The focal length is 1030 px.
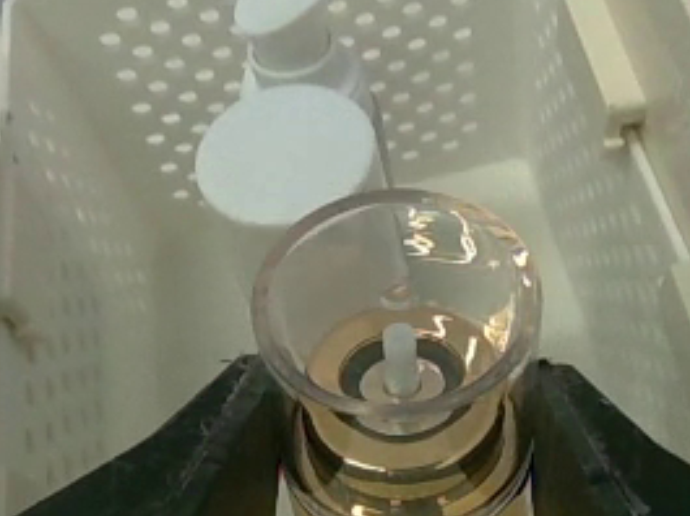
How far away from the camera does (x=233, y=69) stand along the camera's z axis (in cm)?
25.8

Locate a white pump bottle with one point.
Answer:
[282,76]

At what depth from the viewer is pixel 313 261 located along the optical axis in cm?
13.3

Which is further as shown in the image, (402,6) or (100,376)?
(402,6)

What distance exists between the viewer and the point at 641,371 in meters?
0.216

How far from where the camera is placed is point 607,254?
8.76 inches

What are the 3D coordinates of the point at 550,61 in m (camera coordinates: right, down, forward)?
(0.049, -0.046, 0.239)

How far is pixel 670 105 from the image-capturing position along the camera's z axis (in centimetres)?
16.1

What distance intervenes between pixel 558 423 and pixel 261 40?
0.113 metres

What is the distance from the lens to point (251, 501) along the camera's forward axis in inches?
4.56

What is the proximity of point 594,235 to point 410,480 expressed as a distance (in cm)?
11.9

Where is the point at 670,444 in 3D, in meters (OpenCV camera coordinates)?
(0.065, 0.037, 0.202)

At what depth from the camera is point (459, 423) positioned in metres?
0.124

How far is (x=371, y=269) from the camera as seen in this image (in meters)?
0.134

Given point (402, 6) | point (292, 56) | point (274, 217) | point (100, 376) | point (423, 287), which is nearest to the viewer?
point (423, 287)

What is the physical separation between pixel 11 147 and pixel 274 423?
104 millimetres

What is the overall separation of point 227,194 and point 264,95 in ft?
0.069

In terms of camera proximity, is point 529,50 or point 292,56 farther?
point 529,50
